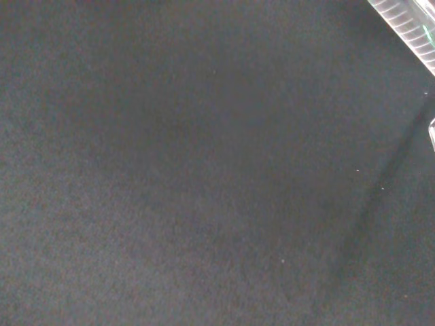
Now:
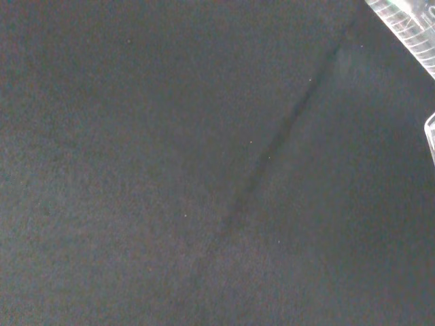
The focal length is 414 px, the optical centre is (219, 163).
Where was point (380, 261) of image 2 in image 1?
out of view
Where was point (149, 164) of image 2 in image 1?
[238, 200]
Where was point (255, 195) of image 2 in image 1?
[368, 237]
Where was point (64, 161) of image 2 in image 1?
[151, 200]
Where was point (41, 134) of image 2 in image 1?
[129, 172]
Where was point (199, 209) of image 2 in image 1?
[299, 253]
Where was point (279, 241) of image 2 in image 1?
[405, 296]
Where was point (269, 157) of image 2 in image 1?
[381, 189]
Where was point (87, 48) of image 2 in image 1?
[173, 83]
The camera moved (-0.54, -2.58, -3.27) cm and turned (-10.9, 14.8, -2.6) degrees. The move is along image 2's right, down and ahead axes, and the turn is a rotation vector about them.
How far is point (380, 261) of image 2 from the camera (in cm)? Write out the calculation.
In image 1: out of view, so can't triangulate
Depth by eye ≈ 32.2 cm
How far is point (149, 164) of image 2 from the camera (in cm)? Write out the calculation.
In image 1: (238, 200)
Lens distortion: small
Corrected for the turn = (238, 200) rotated by (10.9, -14.8, 2.6) degrees = (129, 119)
Shift in y = 119 - 164 = -45 px
Pixels from centre = 119 - 163 = -44 px
Depth = (focal length × move down - pixels from centre × move ahead) / shift = (414 × (-2.58) - (-44) × (-3.27)) / (-45) = (-1068.12 - 143.88) / (-45) = -1212 / (-45) = 26.9 cm
